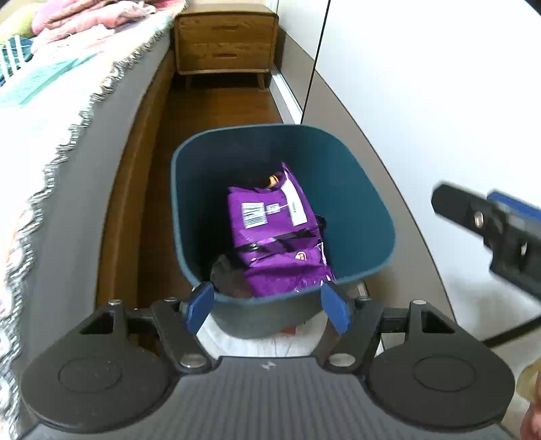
- viewer distance to the dark teal trash bin seen at [358, 190]: 30.6 cm
- viewer distance to the purple snack bag seen at [274, 234]: 34.1 cm
- viewer distance to the spot at pixel [401, 165]: 41.6 cm
- viewer distance to the spot at pixel [207, 105]: 108.1 cm
- viewer distance to the spot at pixel [234, 22]: 87.9 cm
